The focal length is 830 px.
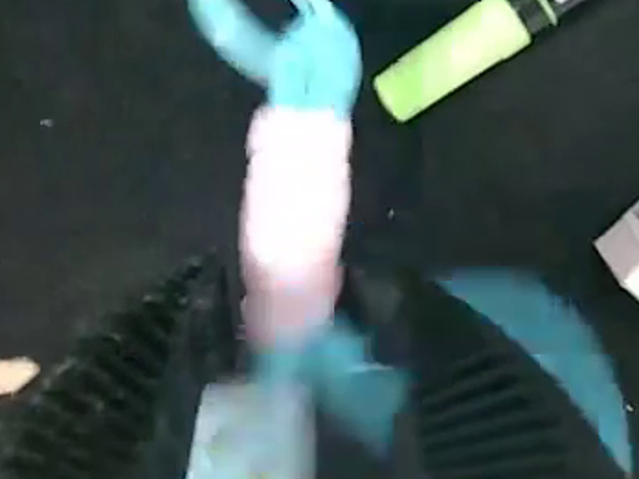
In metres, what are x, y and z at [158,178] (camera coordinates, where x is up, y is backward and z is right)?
(0.011, -0.156, -0.030)

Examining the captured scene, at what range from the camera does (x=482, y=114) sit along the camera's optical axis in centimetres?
15.3

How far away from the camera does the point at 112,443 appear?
0.093m

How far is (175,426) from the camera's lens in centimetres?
10.4

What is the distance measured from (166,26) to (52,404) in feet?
0.240

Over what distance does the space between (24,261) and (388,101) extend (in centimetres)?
7.7

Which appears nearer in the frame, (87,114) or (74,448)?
(74,448)

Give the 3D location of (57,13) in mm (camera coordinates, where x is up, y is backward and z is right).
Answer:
(39, -141, -45)

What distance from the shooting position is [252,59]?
14.4cm

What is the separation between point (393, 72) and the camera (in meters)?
0.144

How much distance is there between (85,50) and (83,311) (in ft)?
0.177

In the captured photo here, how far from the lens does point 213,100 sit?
14.9 cm

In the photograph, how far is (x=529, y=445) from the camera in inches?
3.68

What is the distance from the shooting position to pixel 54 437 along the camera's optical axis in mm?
92

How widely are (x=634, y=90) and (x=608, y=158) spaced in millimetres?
14

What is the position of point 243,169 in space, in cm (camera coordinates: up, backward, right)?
(1.3, -15.6, -1.4)

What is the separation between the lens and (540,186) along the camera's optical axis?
0.527 feet

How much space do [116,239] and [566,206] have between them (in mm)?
87

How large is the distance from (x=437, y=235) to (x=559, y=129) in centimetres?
3.0

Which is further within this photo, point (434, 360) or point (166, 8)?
point (166, 8)
